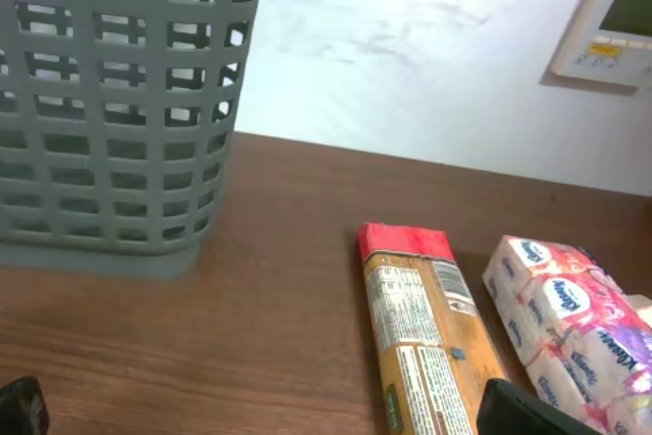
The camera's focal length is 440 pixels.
* **required lateral move for the pink-and-white tissue pack at pixel column 605, row 373:** Right
